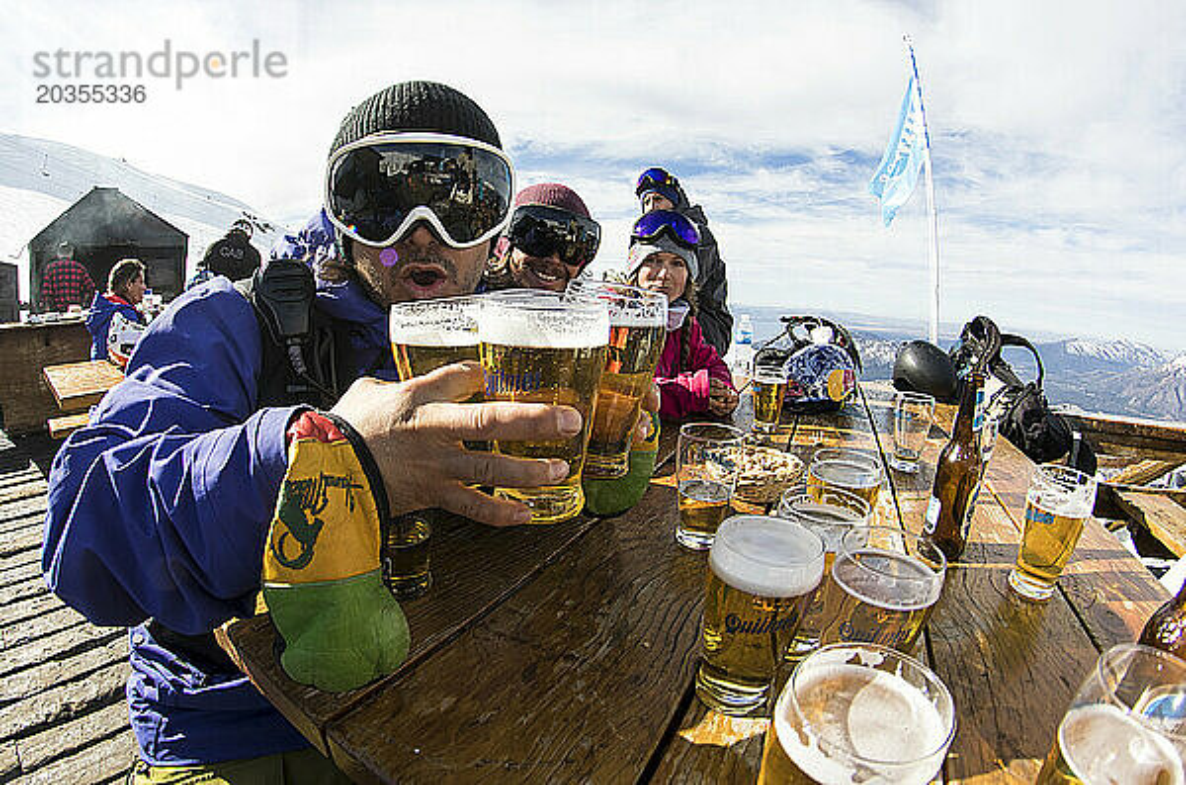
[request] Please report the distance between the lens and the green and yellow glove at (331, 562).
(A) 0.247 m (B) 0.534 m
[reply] (B) 0.534 m
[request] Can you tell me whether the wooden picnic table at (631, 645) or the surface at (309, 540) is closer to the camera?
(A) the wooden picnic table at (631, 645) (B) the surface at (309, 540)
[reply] (B) the surface at (309, 540)
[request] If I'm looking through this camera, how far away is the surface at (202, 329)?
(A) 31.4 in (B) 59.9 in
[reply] (A) 31.4 in
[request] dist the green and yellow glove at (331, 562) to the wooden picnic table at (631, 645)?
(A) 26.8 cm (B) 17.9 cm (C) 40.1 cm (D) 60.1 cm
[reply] (A) 26.8 cm
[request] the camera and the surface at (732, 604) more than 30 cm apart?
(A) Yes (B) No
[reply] (A) Yes
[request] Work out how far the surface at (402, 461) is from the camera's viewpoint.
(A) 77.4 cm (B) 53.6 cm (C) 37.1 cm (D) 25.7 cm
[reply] (B) 53.6 cm
